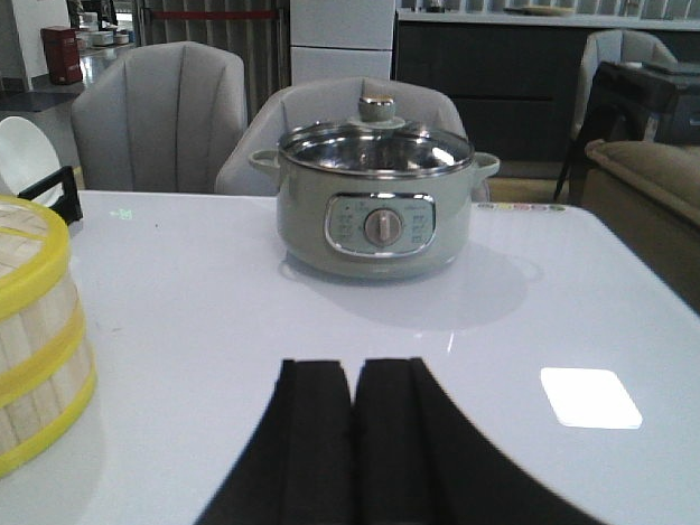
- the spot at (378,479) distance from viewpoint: 8.7 centimeters.
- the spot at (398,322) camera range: 57.1 centimeters.
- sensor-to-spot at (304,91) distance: 102.1 centimeters.
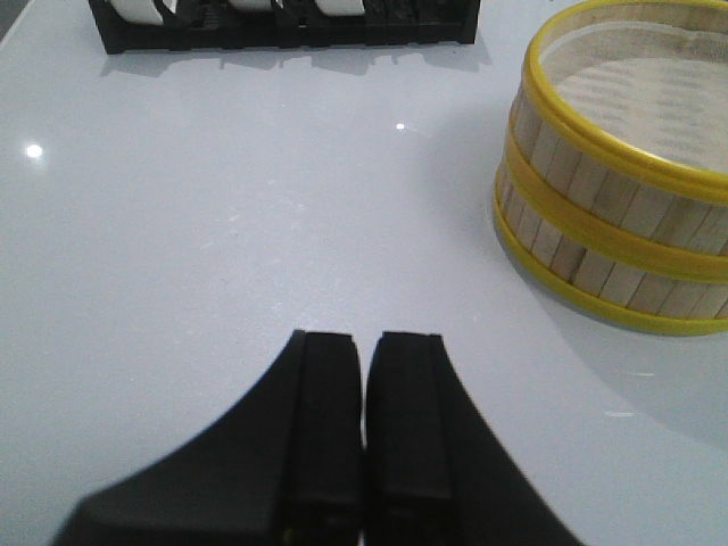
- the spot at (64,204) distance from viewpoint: 44.6 centimeters.
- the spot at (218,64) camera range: 59.6 centimeters.
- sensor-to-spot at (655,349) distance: 36.3 centimeters.
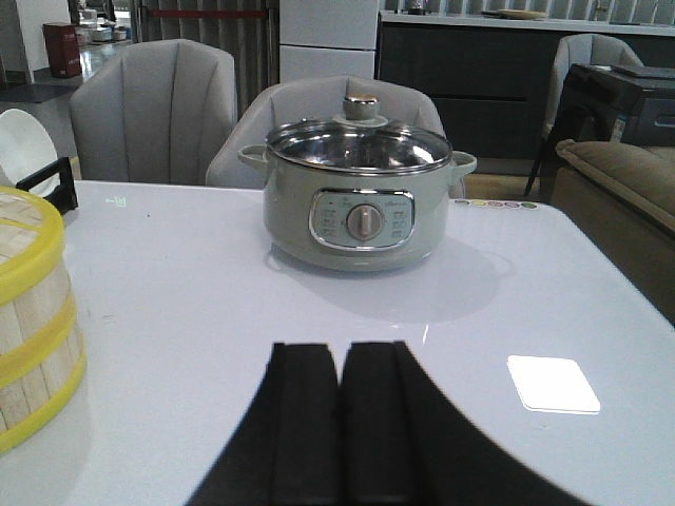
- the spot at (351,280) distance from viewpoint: 62.8 centimeters.
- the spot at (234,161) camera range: 95.8 centimeters.
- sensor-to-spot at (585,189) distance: 150.9 centimeters.
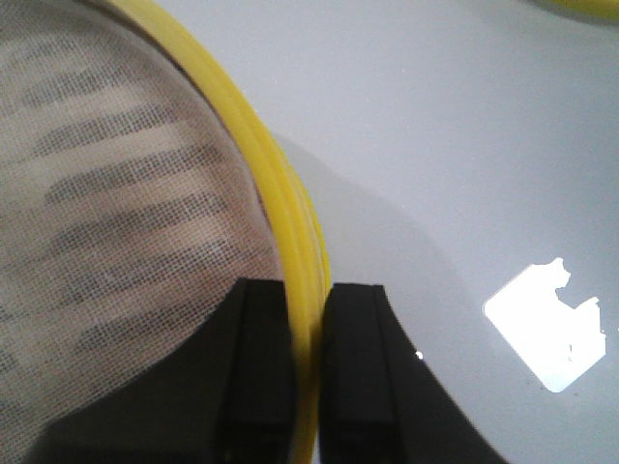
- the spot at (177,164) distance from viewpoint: 15.2 centimeters.
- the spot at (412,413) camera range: 7.4 centimeters.
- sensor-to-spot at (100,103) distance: 15.4 centimeters.
